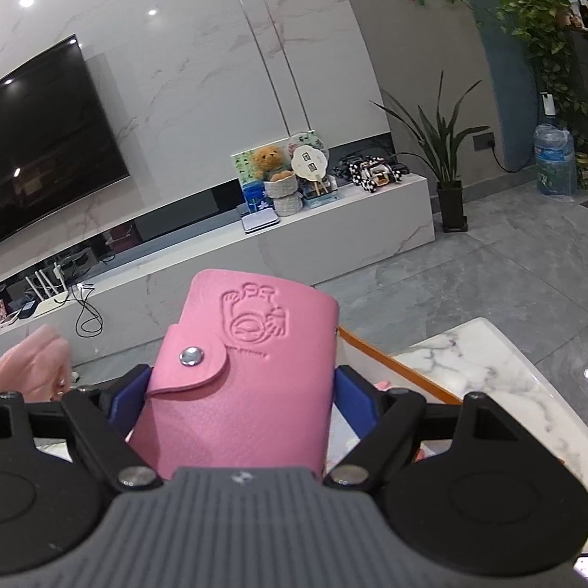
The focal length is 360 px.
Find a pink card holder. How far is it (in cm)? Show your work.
Pixel: (241, 384)
Endpoints: (153, 369), (332, 389)
Span in the image = sqrt((332 - 153)**2 + (389 - 369)**2) = 180 px
Actual span ~ 6.5 cm
Depth = focal length * actual span / span in the image = 360 * 6.5 / 180 = 13.0 cm
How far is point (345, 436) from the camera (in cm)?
39.9
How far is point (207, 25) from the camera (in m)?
1.269
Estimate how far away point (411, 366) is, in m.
0.464
